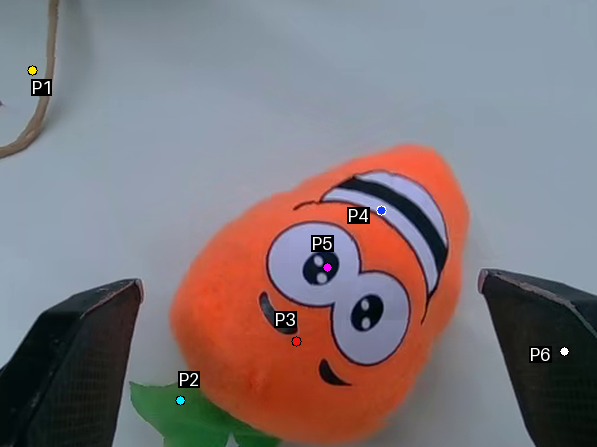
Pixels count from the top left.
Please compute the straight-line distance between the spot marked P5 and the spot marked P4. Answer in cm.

2.2 centimetres

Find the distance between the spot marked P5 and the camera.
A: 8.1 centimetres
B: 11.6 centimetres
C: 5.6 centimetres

B

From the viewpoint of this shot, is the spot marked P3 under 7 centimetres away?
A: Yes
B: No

B

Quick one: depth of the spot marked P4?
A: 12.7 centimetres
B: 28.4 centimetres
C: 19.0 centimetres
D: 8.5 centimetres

A

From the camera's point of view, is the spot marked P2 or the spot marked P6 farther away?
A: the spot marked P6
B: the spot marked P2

B

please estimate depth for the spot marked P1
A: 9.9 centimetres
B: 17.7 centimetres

B

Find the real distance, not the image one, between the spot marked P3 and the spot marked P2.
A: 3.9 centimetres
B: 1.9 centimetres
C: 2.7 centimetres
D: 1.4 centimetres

A

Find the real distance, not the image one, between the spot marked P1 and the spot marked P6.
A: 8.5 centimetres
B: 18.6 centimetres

B

